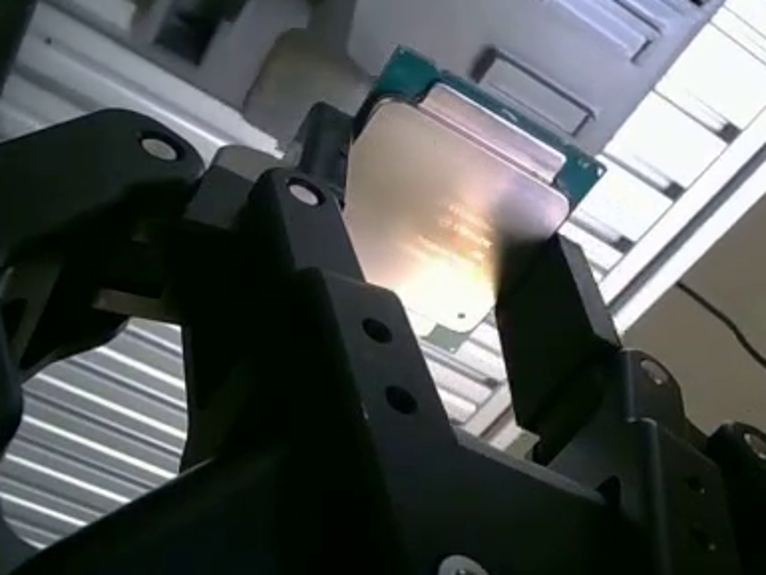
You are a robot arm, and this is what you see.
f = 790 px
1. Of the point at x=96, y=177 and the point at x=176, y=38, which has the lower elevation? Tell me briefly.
It's the point at x=176, y=38.
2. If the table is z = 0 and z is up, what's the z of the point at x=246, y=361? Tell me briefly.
Its height is 28.3 cm.
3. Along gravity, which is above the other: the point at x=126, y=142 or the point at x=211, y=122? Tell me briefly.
It's the point at x=126, y=142.
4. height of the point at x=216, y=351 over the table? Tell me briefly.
Its height is 28.0 cm.
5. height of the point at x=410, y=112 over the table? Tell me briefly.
It's 23.0 cm up.
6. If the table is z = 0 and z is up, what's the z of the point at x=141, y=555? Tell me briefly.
It's 31.6 cm up.
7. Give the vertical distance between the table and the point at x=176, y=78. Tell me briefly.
It's 0.0 cm up.
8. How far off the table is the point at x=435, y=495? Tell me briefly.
Its height is 30.8 cm.
